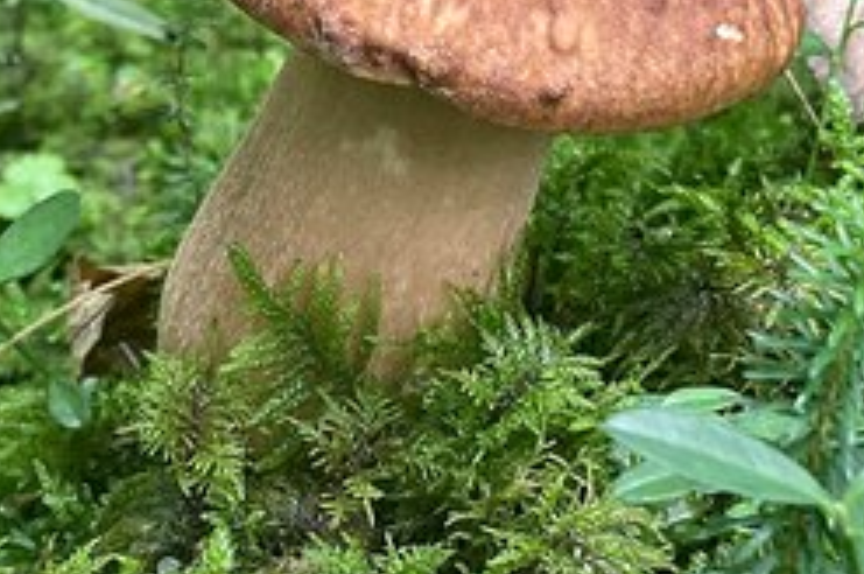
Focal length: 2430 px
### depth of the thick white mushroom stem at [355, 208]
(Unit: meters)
roughly 0.417 meters

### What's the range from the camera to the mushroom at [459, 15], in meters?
roughly 0.366 meters

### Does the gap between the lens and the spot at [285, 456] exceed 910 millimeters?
no

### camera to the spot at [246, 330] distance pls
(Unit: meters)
roughly 0.430 meters

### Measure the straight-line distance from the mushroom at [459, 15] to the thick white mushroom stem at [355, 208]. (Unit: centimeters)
roughly 5.9 centimeters

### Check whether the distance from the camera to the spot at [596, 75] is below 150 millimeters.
no

